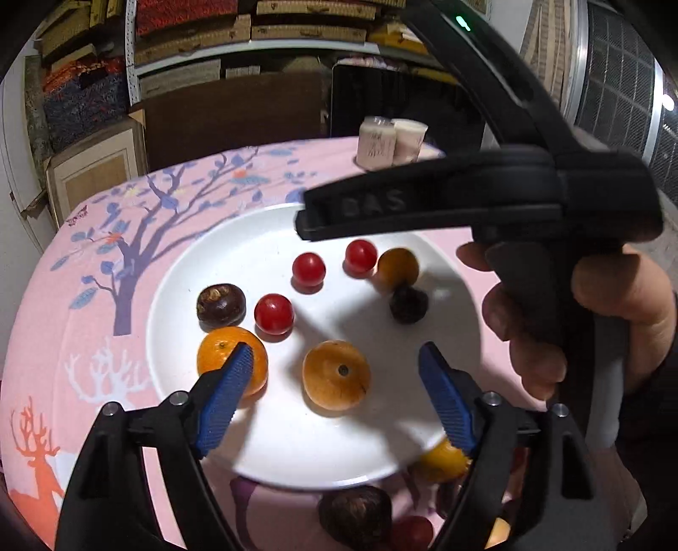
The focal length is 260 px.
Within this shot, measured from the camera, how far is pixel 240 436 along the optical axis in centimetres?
13.1

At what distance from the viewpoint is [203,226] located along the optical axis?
0.291 m

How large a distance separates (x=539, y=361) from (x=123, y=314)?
31.4cm

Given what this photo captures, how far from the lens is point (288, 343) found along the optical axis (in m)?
0.191

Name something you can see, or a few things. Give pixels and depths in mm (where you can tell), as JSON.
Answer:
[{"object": "white plate", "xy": [296, 449], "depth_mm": 133}, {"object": "brown fruit", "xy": [354, 514]}]

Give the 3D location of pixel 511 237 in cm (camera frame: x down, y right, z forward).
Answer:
(-1.1, 4.6, 5.5)

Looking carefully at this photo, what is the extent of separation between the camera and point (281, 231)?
0.265m

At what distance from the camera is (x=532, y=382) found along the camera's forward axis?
85 mm

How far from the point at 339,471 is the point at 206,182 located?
434 mm

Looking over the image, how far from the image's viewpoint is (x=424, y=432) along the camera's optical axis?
0.421 feet

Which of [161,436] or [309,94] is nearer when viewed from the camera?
[161,436]

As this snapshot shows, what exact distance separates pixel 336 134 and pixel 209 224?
101.1 cm

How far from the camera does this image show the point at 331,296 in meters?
0.225

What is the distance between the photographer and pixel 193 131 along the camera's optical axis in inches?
35.29

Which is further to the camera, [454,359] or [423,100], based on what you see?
[423,100]

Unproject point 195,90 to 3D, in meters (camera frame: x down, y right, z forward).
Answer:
(-0.819, -0.608, 0.789)

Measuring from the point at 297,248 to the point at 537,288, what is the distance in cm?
22.2

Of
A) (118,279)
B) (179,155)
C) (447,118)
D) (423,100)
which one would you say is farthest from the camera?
(447,118)
